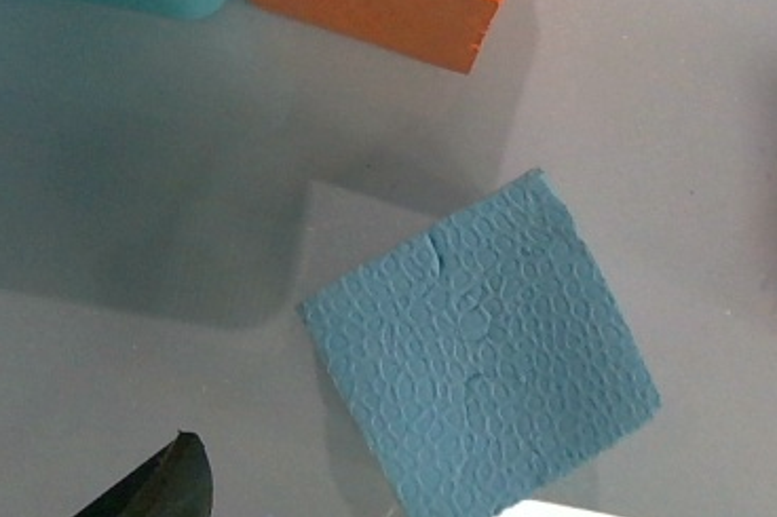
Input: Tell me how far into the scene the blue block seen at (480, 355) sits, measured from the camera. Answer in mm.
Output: That's 170 mm.
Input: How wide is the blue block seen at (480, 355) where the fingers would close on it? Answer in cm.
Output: It's about 5.7 cm across.
